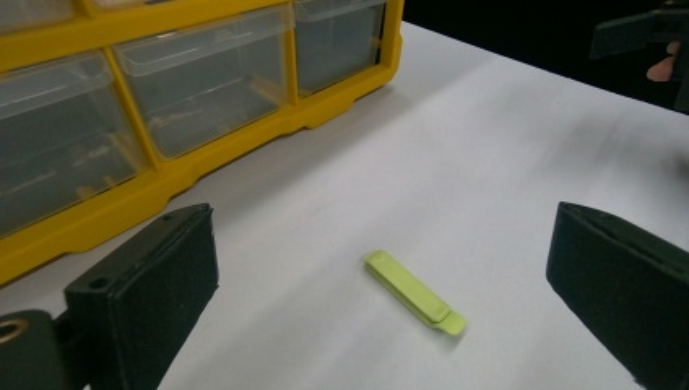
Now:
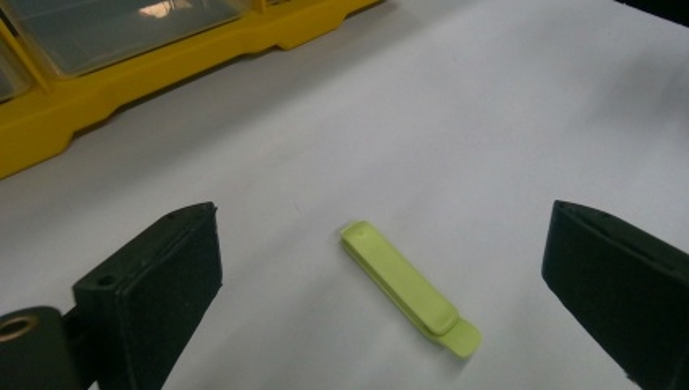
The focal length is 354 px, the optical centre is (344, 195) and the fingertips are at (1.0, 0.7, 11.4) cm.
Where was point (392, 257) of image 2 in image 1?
[402, 273]
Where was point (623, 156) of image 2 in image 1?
[572, 194]
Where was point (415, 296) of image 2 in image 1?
[419, 297]
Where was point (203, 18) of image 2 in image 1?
[254, 113]
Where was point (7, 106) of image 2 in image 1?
[132, 182]
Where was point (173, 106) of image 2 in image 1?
[232, 175]
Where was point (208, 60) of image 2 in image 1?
[257, 141]
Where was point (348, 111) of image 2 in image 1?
[362, 172]
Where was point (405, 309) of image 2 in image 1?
[412, 307]
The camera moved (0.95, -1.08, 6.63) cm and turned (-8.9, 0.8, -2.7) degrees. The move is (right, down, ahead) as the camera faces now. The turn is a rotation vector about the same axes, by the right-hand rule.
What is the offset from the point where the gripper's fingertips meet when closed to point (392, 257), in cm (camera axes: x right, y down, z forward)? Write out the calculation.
In image 1: (402, 273)
Lens distortion: small
With the camera's turn undone = (402, 273) rotated by (8.9, -0.8, 2.7) degrees = (393, 219)
Parallax in y = 219 - 257 = -38 px
Pixels from centre = 219 - 195 = 24 px
Depth = (focal length · move down - pixels from centre · move ahead) / parallax = (354 · (-1.08) - 24 · 6.63) / (-38) = (-382.32 - 159.12) / (-38) = -541.44 / (-38) = 14.2 cm
Right of the camera = (x - centre x) · depth / focal length = (392 - 344) · 14.2 / 354 = 1.9 cm
Down from the camera = (y - centre y) · depth / focal length = (257 - 195) · 14.2 / 354 = 2.5 cm
Offset = (right, down, depth) - fingertips = (1.9, 2.5, 14.2) - (1.0, 0.7, 11.4) = (0.9, 1.8, 2.8) cm
Between the fingers? no
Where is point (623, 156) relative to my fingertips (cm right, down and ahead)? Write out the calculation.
In image 1: (572, 194)
Lens distortion: small
With the camera's turn undone = (572, 194) rotated by (8.9, -0.8, 2.7) degrees = (568, 150)
Parallax in x = 568 - 623 = -55 px
Pixels from centre = 568 - 344 = 224 px
Depth = (focal length · move right - pixels from centre · move ahead) / parallax = (354 · 0.95 - 224 · 6.63) / (-55) = (336.3 - 1485.12) / (-55) = -1148.82 / (-55) = 20.9 cm
Right of the camera = (x - centre x) · depth / focal length = (623 - 344) · 20.9 / 354 = 16.5 cm
Down from the camera = (y - centre y) · depth / focal length = (156 - 195) · 20.9 / 354 = -2.3 cm
Offset = (right, down, depth) - fingertips = (16.5, -2.3, 20.9) - (1.0, 0.7, 11.4) = (15.5, -3.0, 9.5) cm
Between the fingers? no
